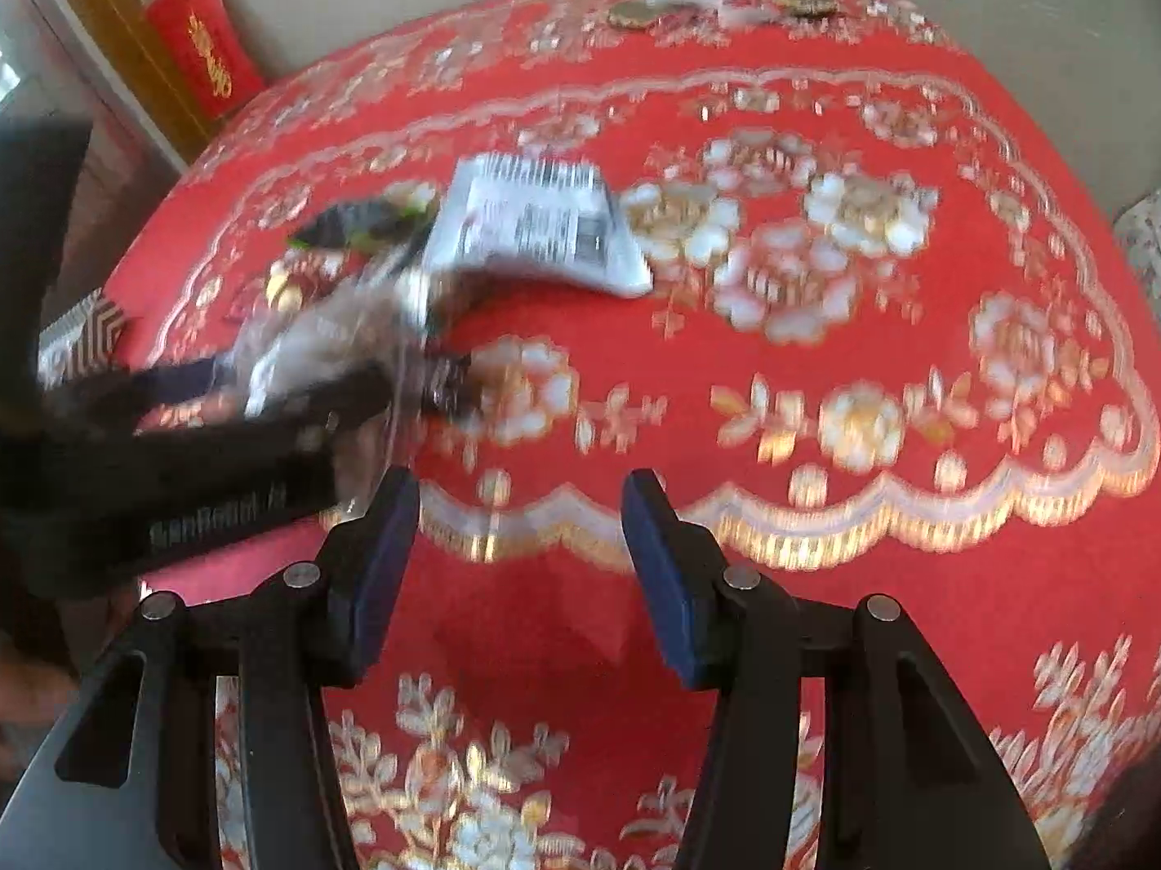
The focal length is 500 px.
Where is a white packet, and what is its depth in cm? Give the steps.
Pixel: (522, 217)
Edge pixels: (440, 209), (631, 233)
Apparent size = √((631 − 440)² + (233 − 209)²) = 193 px
True size ≈ 7.6 cm
Depth = focal length × true size ÷ apparent size = 500 × 7.6 ÷ 193 = 19.7 cm
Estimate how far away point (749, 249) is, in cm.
18.2
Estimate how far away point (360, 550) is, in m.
0.08
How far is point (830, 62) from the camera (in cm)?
23.7
